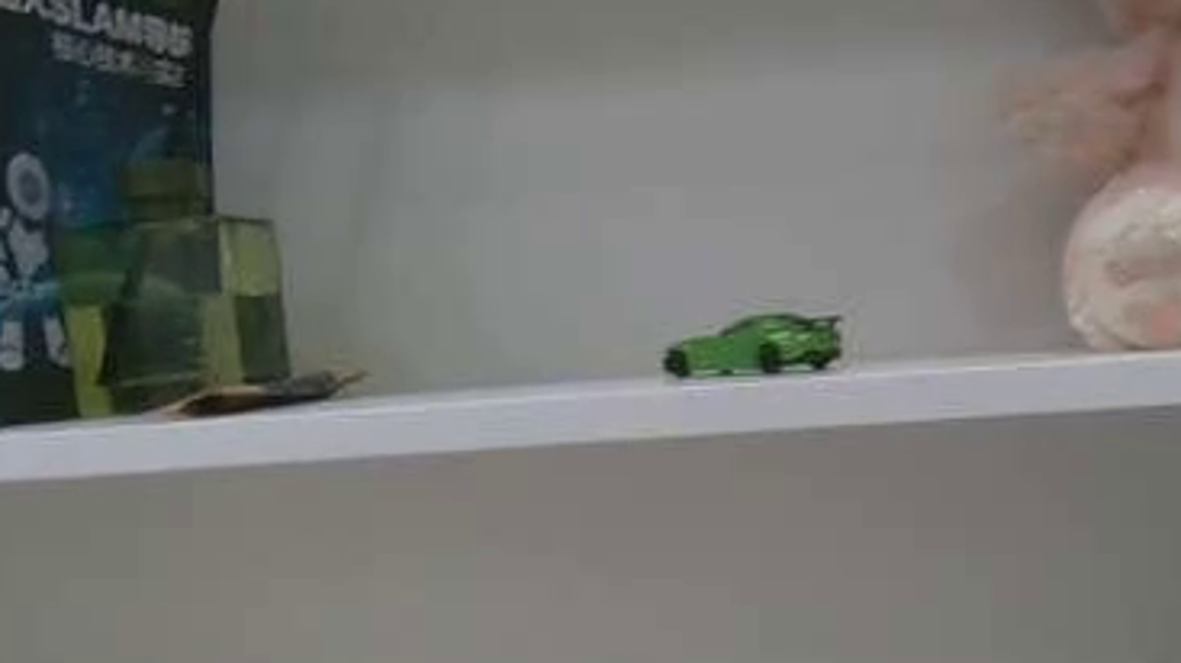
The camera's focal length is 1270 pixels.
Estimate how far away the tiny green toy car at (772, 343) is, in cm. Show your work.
Real size ≈ 7.8 cm
Edge pixels: (666, 351), (842, 339)
Apparent size = √((842 − 666)² + (351 − 339)²) = 176 px
Depth = focal length × real size ÷ apparent size = 1270 × 7.8 ÷ 176 = 56.3 cm
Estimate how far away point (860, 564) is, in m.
0.71
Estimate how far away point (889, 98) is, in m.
0.67
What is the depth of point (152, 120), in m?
0.65
